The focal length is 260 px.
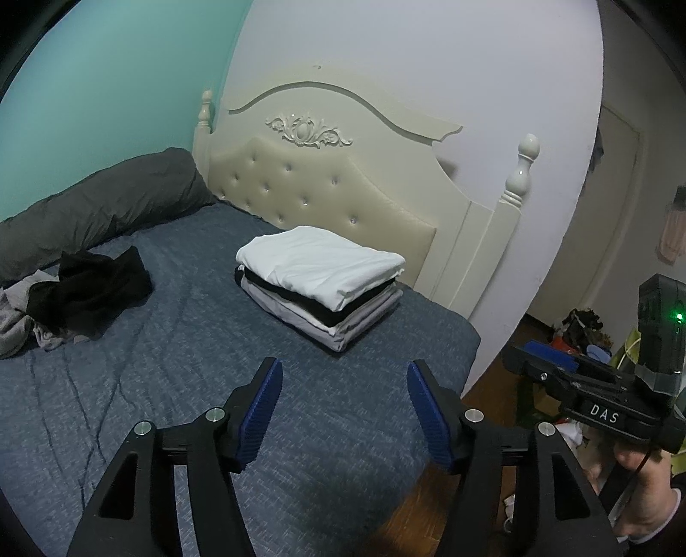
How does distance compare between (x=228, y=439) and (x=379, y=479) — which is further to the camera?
(x=379, y=479)

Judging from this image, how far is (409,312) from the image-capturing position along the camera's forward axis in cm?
70.2

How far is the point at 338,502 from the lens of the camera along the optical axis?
0.292 m

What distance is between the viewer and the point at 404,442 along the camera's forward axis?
0.395 m

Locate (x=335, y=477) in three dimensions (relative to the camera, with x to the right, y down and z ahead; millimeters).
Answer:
(-11, 277, 329)

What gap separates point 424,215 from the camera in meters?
0.721

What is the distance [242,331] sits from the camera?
22.24 inches

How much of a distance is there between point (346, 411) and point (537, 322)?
69.58 inches

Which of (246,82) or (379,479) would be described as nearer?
(379,479)

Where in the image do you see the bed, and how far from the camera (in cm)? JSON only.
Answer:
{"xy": [179, 342], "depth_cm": 49.1}

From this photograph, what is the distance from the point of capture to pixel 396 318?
677 mm

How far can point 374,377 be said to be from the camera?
51.2 cm

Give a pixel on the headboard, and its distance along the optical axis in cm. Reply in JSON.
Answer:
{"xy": [343, 188], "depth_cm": 80.2}

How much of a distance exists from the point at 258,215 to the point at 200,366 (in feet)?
2.430

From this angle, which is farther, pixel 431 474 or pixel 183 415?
pixel 431 474

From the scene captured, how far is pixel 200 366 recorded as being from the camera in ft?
1.509

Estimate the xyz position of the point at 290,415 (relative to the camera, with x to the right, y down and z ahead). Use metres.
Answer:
(-0.088, 0.211, 0.415)

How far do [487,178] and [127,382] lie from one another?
103.6 centimetres

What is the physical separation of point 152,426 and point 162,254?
2.860 feet
